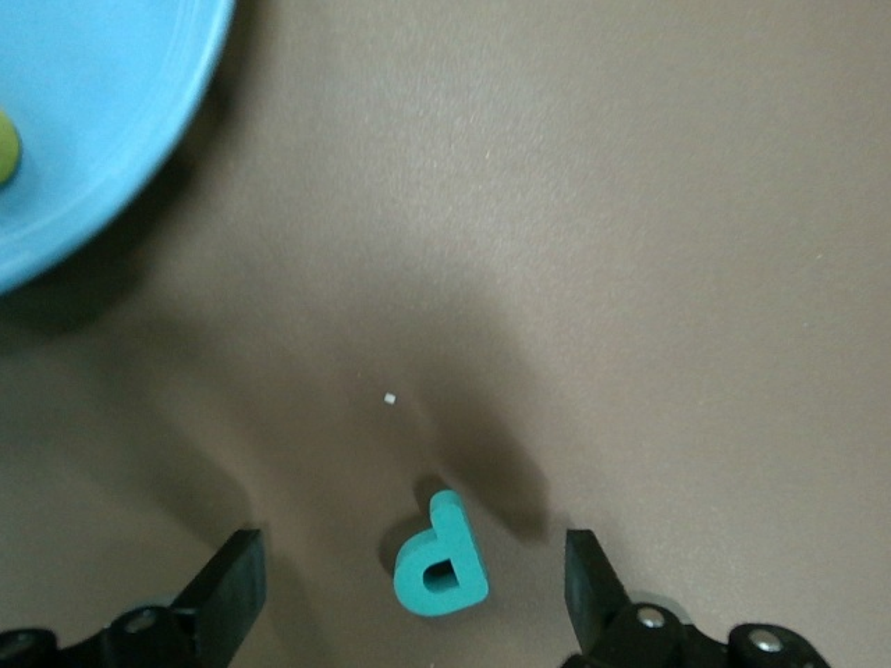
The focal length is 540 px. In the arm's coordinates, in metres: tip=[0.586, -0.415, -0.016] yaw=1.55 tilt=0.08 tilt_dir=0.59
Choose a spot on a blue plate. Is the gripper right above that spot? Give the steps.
Blue plate: pixel (103, 77)
Spot straight below the gripper: (415, 544)
Offset right in the image ≈ -0.074 m
Offset up in the image ≈ 0.131 m
Image right, in the arm's axes = (cos(yaw), sin(yaw)) = (cos(1.55), sin(1.55)) = (0.021, 1.000)
Image up, in the arm's axes = (-sin(yaw), cos(yaw)) = (-1.000, 0.021)
Move = offset right × image right + offset up × image up = -0.074 × (0.021, 1.000) + 0.131 × (-1.000, 0.021) = (-0.133, -0.071) m
Target = tip + move = (0.586, -0.415) + (-0.133, -0.071) = (0.453, -0.486) m
Length of the move = √((-0.133)² + (-0.071)²) = 0.151 m
Lined up (within 0.02 m)? 0.151 ≥ 0.02, so no
